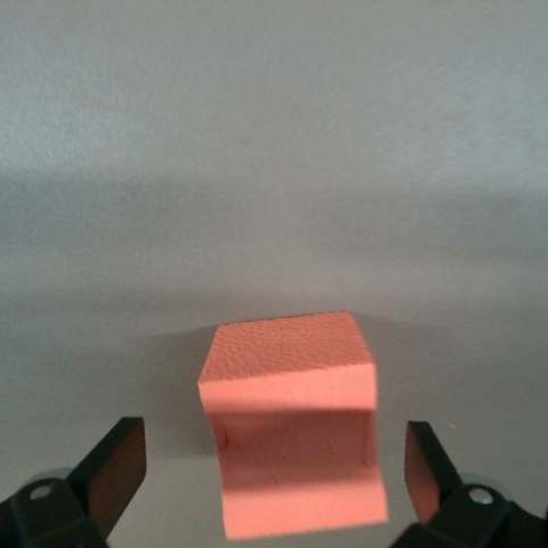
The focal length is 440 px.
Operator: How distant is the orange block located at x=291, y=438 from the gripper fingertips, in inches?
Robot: 0.8 in.
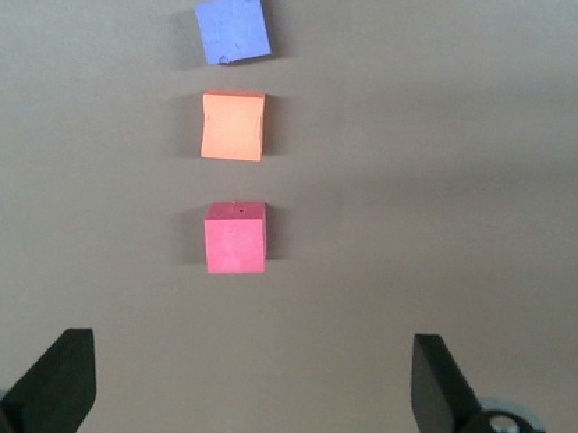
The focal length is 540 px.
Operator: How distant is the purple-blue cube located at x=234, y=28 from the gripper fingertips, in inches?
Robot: 15.8 in.
